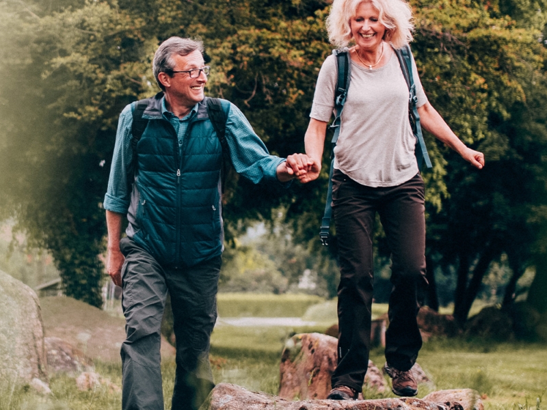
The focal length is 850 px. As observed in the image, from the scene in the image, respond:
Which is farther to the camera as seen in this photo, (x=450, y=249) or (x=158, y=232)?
(x=450, y=249)

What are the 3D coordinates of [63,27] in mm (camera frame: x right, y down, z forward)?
(-3227, -2747, 12794)

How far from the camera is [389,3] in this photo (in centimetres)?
403

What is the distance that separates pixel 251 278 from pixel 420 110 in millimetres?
66788

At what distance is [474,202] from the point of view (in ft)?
64.0

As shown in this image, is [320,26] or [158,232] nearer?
[158,232]

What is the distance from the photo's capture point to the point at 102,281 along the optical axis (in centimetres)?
1751

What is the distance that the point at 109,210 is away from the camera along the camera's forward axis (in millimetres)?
4006

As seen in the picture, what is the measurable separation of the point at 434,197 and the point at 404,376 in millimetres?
9182

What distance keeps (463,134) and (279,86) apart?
9.23ft

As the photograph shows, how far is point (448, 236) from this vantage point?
21.1 meters

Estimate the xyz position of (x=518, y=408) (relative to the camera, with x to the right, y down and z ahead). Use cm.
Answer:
(140, 118, 517)

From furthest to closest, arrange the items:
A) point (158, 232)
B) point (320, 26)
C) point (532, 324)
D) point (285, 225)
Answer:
1. point (285, 225)
2. point (532, 324)
3. point (320, 26)
4. point (158, 232)

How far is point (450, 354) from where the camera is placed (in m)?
16.1

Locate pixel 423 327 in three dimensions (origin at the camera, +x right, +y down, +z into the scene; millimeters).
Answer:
(3553, 2957, 21155)

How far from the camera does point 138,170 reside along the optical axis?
395 cm

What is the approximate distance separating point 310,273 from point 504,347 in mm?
45656

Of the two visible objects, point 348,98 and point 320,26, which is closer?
point 348,98

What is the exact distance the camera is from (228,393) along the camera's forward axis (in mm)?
3889

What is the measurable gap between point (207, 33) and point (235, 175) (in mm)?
2397

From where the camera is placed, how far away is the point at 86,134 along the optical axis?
13.8 m

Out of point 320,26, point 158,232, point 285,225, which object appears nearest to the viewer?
point 158,232

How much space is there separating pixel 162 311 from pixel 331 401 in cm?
83
